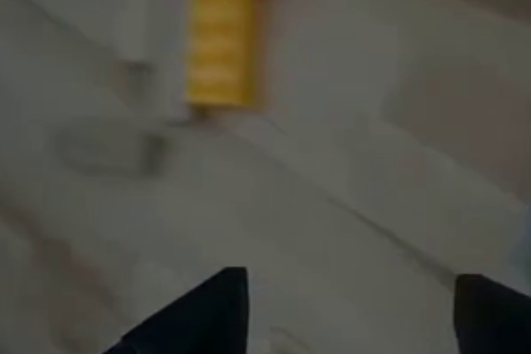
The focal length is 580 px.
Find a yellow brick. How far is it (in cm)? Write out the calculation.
Position in the image: (224, 22)
Endpoints: (189, 43), (255, 44)
Apparent span = √((255 - 189)² + (44 - 43)²) = 66 px
Real span ≈ 3.6 cm
Distance = focal length × real span / apparent span = 580 × 3.6 / 66 = 31.6 cm
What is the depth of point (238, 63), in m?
0.301
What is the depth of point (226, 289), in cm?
9.4
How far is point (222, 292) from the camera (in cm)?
9.2
